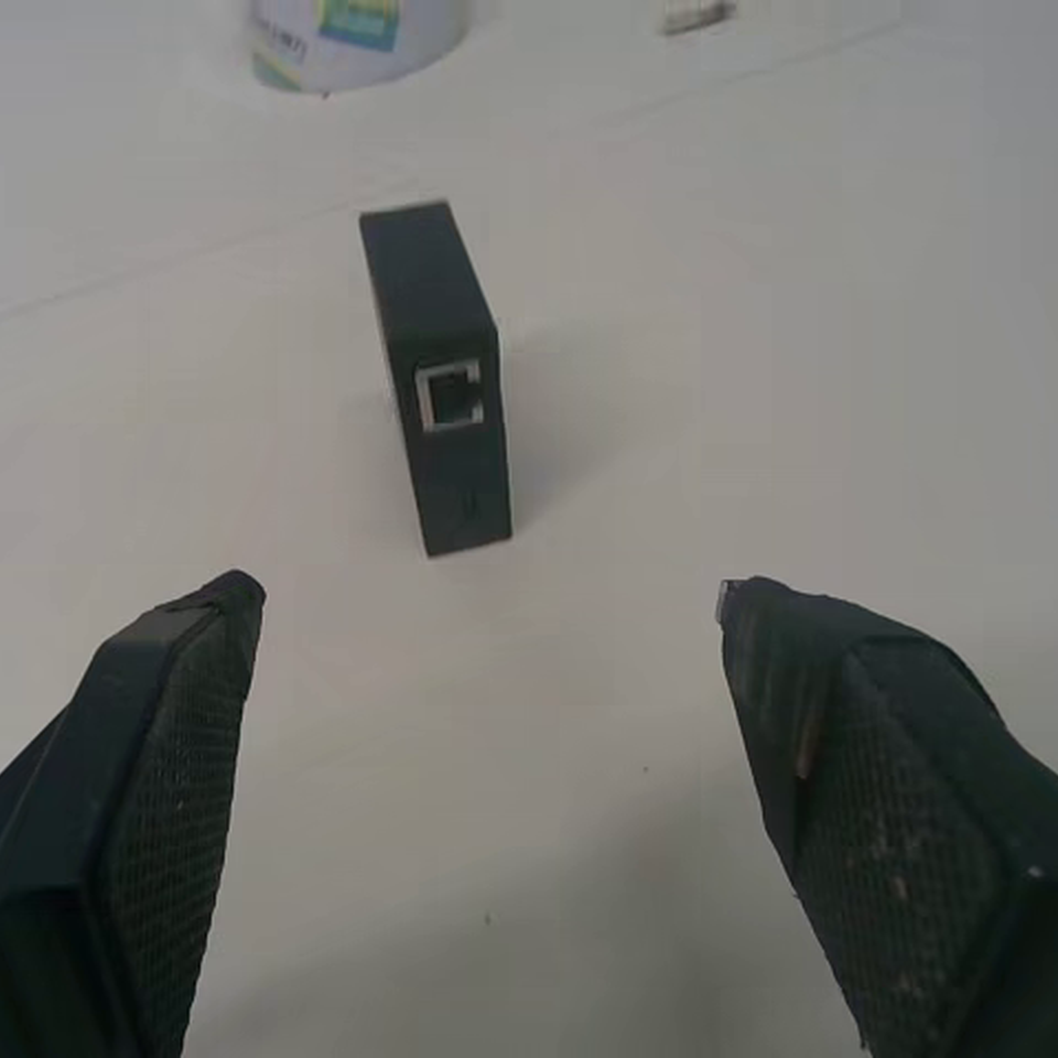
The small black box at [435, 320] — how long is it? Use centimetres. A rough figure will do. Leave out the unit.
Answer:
7
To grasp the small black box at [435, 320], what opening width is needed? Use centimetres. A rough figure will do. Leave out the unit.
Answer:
2
